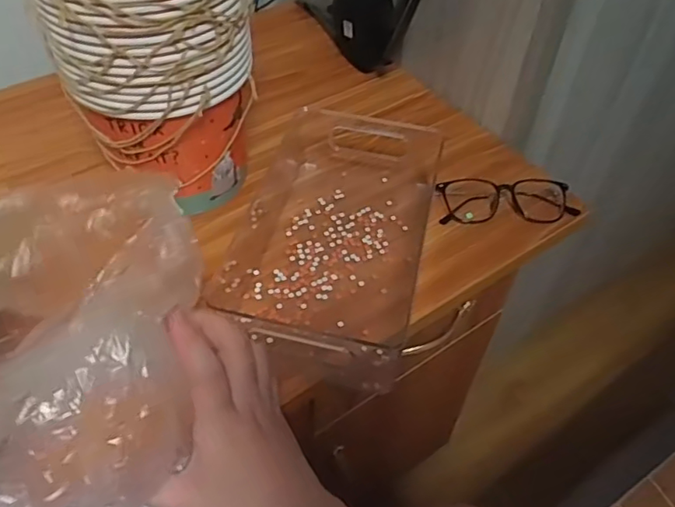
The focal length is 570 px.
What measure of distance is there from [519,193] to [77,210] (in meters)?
0.424

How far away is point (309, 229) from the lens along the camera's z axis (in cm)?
55.4

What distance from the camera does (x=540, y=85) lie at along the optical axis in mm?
620

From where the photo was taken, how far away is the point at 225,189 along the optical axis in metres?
0.569

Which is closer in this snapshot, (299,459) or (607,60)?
(299,459)

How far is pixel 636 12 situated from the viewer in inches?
27.01

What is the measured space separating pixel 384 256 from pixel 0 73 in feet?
1.616

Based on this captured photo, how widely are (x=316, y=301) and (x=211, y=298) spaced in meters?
0.092

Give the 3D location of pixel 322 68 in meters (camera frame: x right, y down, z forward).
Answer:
(-0.021, -0.251, 0.772)

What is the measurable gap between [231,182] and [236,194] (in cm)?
1.3

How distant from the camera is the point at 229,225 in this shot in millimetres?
552

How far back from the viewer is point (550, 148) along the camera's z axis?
0.767m

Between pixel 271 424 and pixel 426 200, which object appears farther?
pixel 426 200

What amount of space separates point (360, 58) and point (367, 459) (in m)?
0.638

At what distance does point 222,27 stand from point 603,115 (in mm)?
641

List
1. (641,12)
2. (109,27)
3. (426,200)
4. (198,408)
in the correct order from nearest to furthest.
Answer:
1. (198,408)
2. (109,27)
3. (426,200)
4. (641,12)

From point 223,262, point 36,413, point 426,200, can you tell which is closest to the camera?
point 36,413

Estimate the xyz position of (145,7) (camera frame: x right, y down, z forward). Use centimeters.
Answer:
(-13.4, -17.2, 39.6)

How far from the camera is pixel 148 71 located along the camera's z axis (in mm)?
427

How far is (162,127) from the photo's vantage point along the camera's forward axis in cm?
47.5

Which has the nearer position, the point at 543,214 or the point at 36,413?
the point at 36,413

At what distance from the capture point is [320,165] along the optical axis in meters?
0.621

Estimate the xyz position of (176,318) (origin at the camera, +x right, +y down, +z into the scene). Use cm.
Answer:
(-9.2, 3.7, 32.5)
